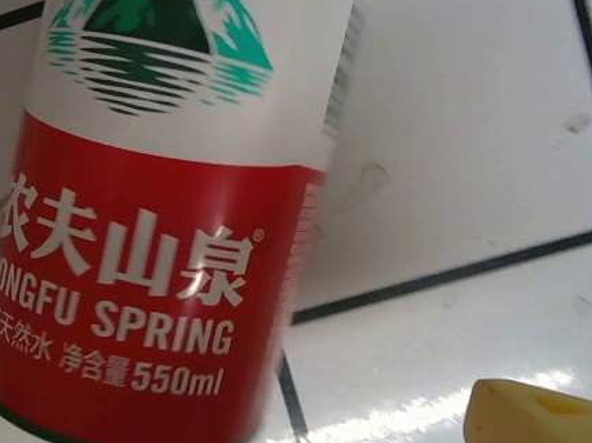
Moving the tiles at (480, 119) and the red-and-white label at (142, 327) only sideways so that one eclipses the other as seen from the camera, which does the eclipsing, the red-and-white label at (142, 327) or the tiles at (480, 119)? the red-and-white label
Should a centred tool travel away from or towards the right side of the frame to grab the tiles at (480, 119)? towards
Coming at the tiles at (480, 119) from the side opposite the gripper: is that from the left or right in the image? right
